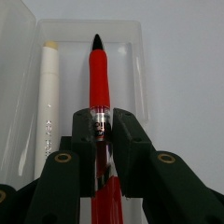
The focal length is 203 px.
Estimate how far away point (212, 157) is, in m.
0.12
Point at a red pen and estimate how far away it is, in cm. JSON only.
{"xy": [99, 79], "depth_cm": 9.8}
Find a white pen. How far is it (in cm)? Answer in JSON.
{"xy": [49, 98], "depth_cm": 12.6}
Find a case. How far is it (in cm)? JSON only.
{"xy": [136, 70], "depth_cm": 14.7}
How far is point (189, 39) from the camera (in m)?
0.16
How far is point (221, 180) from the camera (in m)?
0.12
